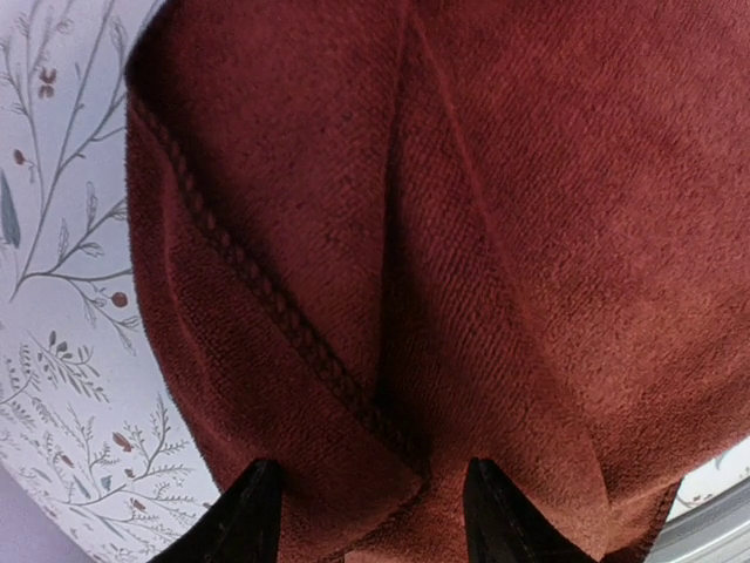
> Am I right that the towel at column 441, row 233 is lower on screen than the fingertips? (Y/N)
N.
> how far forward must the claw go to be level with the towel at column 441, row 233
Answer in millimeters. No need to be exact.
Roughly 7 millimetres.
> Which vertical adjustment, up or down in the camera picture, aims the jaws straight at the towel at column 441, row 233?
Up, in the camera frame.
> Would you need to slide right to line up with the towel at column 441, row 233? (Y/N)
Y
